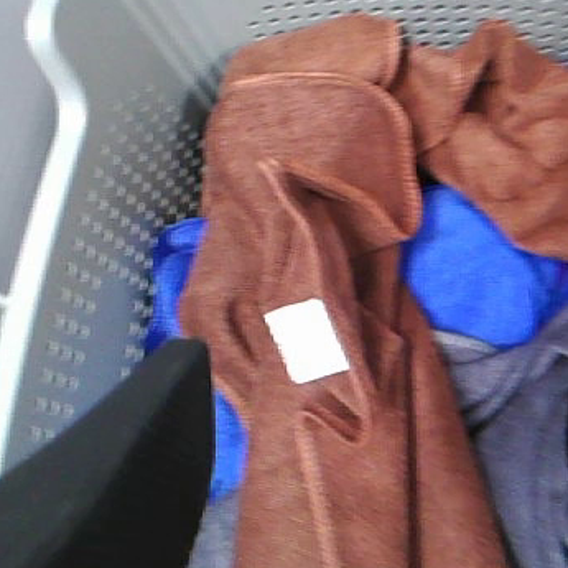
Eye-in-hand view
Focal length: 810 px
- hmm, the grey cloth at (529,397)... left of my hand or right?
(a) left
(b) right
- b
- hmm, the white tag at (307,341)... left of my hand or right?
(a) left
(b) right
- a
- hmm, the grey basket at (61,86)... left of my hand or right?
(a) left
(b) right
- a
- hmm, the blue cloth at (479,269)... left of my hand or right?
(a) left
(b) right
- b
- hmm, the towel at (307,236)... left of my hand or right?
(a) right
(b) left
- b
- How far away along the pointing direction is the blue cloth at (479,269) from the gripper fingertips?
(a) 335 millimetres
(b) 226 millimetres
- b
